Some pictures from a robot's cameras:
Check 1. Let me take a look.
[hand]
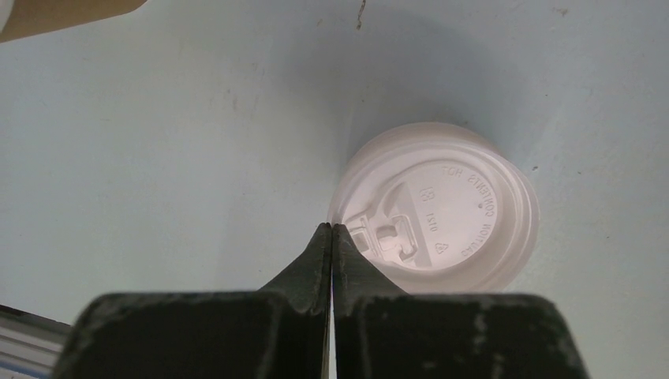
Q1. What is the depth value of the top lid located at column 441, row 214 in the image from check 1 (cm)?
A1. 16 centimeters

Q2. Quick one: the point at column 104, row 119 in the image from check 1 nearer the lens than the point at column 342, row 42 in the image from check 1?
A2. no

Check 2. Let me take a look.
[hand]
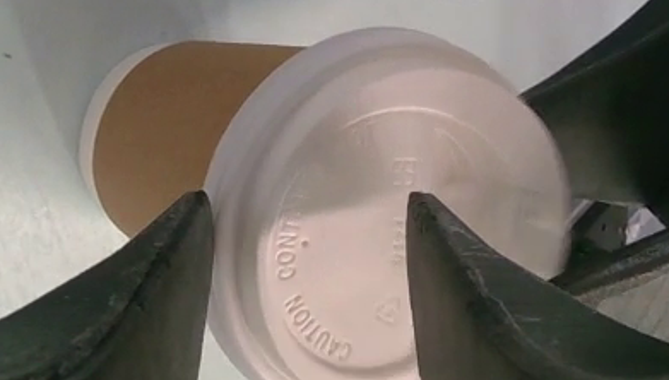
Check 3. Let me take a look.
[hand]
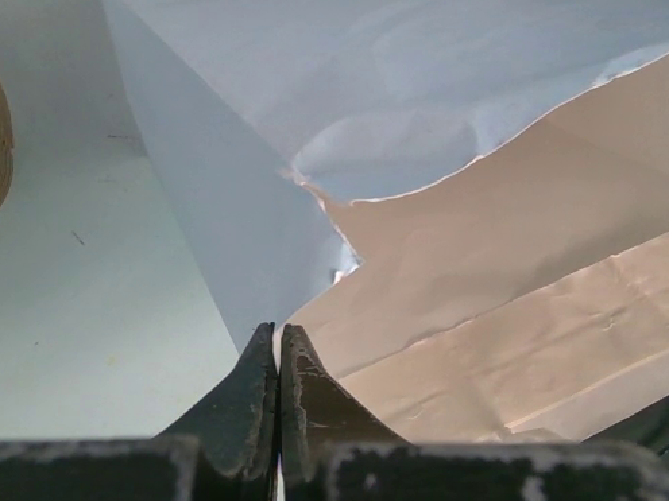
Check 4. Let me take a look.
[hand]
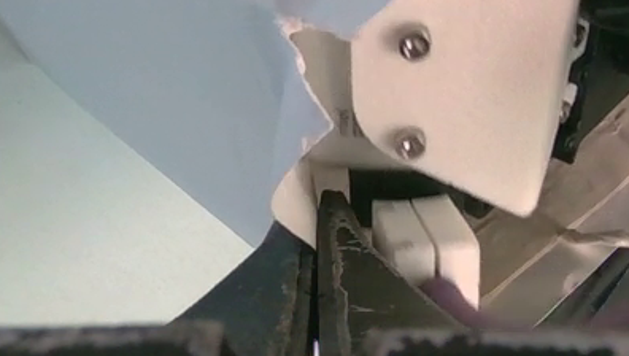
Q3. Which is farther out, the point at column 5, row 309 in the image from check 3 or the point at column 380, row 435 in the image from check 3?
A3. the point at column 5, row 309 in the image from check 3

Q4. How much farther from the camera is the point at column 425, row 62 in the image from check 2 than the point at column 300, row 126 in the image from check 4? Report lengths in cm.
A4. 4 centimeters

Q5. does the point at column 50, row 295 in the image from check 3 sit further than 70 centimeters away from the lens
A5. no

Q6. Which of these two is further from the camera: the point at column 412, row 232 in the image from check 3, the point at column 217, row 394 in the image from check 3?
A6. the point at column 412, row 232 in the image from check 3

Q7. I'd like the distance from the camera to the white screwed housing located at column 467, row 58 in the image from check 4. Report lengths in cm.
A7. 11 centimeters

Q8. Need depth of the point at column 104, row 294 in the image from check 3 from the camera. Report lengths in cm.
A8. 33 centimeters

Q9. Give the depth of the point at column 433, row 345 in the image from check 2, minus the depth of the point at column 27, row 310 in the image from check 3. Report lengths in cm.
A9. -21 centimeters

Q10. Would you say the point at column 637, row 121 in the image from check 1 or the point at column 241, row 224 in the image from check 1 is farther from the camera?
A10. the point at column 241, row 224 in the image from check 1

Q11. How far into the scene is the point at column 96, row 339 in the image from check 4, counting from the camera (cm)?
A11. 3 centimeters

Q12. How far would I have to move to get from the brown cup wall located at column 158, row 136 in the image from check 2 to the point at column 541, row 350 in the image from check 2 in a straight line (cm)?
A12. 13 centimeters

